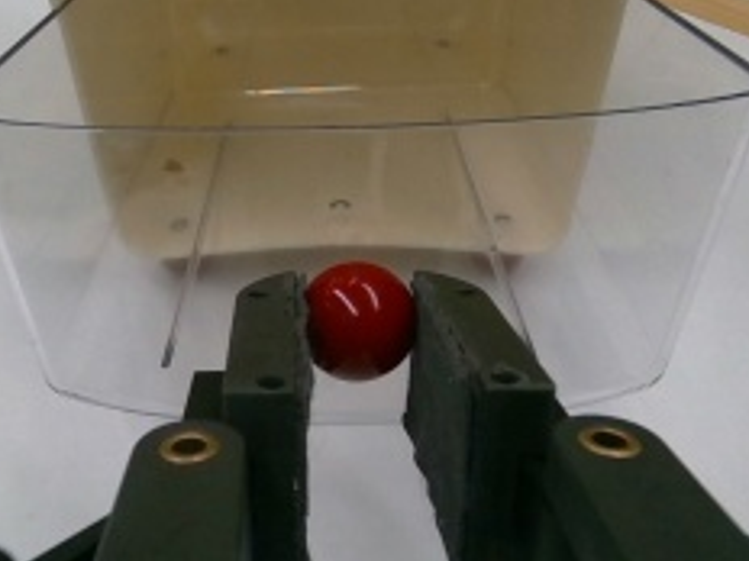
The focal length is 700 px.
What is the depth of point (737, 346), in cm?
19.2
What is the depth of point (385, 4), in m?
0.285
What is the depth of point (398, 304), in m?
0.101
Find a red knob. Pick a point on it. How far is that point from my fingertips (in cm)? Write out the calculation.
Where the fingertips would meet: pixel (351, 320), depth: about 11.2 cm
Red knob: pixel (356, 324), depth: about 9.8 cm
Ahead = object depth - fingertip depth = 9.8 - 11.2 = -1.4 cm
Right of the fingertips: about 0.0 cm
Down from the fingertips: about 0.0 cm
Distance = sqrt(ahead^2 + right^2 + down^2) = sqrt((-1.4)^2 + 0.0^2 + 0.0^2) = 1.4 cm
